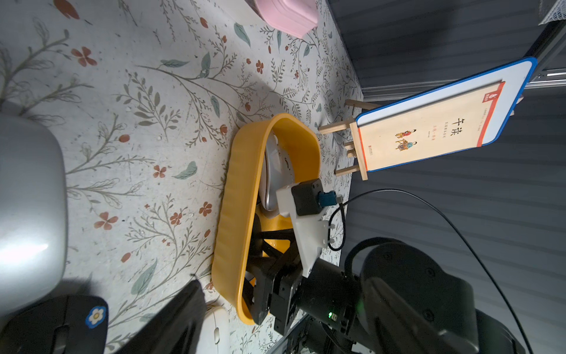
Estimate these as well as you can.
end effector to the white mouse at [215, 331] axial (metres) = 0.074
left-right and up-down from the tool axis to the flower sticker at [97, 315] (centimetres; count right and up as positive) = -13.7, -6.4
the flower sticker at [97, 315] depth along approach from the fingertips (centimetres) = 2.6
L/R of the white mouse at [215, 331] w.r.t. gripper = left
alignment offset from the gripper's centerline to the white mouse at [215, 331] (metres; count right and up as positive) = -0.081, -0.177
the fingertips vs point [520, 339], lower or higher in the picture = higher
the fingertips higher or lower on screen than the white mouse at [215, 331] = higher
